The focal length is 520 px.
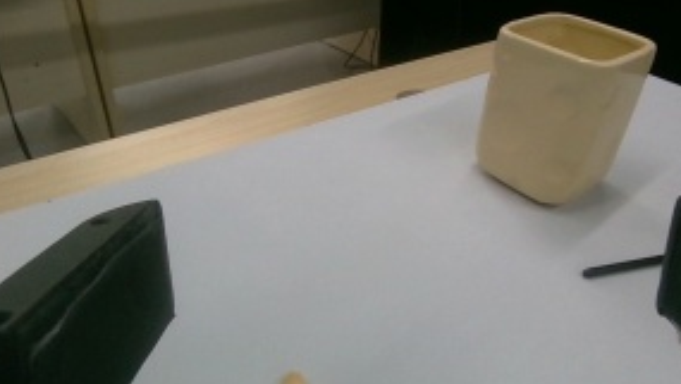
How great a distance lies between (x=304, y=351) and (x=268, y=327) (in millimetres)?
24

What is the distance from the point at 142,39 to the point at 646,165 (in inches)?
52.27

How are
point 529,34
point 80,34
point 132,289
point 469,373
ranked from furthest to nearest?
1. point 80,34
2. point 529,34
3. point 469,373
4. point 132,289

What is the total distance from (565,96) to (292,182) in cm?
18.9

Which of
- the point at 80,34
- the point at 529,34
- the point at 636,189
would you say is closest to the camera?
the point at 529,34

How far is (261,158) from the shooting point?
0.40m

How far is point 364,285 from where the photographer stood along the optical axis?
0.29 m

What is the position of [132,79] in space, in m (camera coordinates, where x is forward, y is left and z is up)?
(1.447, 0.574, 0.312)

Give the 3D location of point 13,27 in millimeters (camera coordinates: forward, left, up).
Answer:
(1204, 751, 379)

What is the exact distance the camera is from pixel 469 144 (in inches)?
16.77

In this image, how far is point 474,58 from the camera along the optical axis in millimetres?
645

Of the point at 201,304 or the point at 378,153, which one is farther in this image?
the point at 378,153

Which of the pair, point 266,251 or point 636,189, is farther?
point 636,189

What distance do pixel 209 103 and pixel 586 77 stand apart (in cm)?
145.2

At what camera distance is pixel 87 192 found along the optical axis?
1.154 ft

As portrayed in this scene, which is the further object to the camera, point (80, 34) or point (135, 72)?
point (135, 72)

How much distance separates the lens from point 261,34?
162.2 cm

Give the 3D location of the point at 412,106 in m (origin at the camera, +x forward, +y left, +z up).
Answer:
(0.480, -0.067, 0.080)

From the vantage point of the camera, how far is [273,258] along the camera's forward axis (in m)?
0.31

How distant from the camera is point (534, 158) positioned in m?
0.34

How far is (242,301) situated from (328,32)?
161.9cm

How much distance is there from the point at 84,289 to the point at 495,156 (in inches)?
13.24

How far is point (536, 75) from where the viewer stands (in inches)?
12.43
